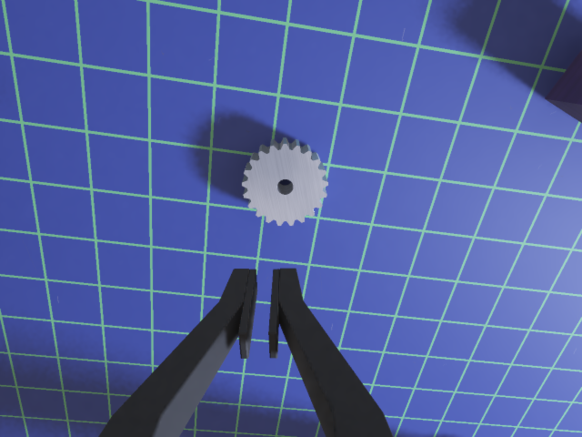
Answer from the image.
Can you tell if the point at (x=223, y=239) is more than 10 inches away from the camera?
No
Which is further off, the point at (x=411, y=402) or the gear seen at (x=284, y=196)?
The point at (x=411, y=402)
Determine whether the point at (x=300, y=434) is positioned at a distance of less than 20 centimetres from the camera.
No
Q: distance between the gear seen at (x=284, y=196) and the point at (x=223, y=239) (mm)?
50 millimetres
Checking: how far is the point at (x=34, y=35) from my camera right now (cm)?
16.4 centimetres
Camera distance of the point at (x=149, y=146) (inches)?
7.3 inches
